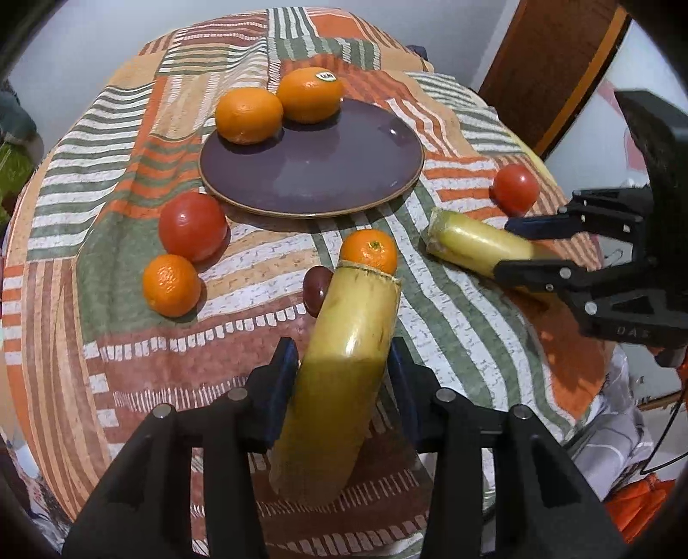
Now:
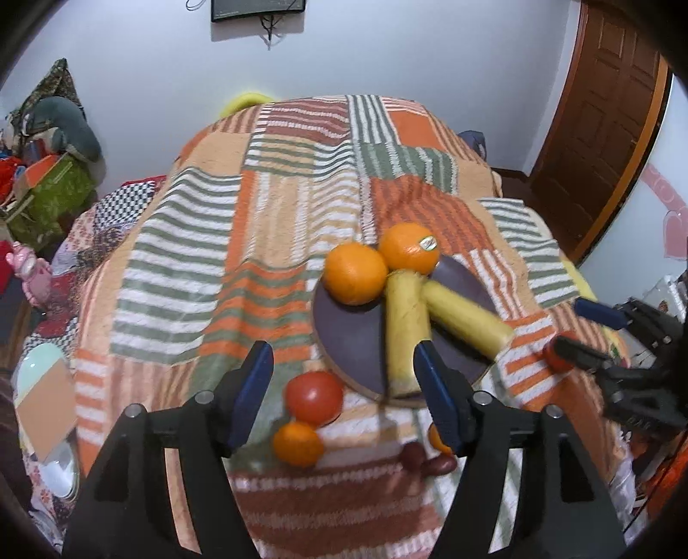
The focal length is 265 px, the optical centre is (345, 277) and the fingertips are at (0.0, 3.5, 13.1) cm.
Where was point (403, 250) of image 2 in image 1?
[299, 84]
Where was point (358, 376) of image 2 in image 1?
[247, 201]
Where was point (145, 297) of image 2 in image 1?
[57, 197]
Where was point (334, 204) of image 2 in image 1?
[239, 77]
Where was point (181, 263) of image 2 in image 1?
[92, 160]
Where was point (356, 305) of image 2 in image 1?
[250, 143]
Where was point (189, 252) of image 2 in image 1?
[100, 150]
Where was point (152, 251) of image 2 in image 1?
[67, 157]
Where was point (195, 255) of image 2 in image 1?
[106, 150]
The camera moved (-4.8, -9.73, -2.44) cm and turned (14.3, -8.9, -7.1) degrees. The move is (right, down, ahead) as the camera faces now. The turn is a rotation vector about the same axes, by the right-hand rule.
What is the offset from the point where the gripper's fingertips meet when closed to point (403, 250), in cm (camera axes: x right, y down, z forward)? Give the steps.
Same point in image 1: (299, 84)
Lens distortion: too large to triangulate
Estimated depth ~ 25.6 cm
Right of the camera ~ 5.8 cm
Down from the camera ~ -2.7 cm
From the fingertips = (right, down, depth) - fingertips = (5.8, -2.7, 25.6) - (0.0, 3.5, 13.1) = (5.8, -6.2, 12.5) cm
Between the fingers? no
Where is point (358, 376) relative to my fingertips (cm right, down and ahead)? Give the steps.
Same point in image 1: (247, 201)
Lens distortion: too large to triangulate
Estimated depth ~ 20.5 cm
Right of the camera ~ 1.1 cm
Down from the camera ~ 8.0 cm
From the fingertips = (right, down, depth) - fingertips = (1.1, 8.0, 20.5) - (0.0, 3.5, 13.1) = (1.1, 4.5, 7.4) cm
Between the fingers? no
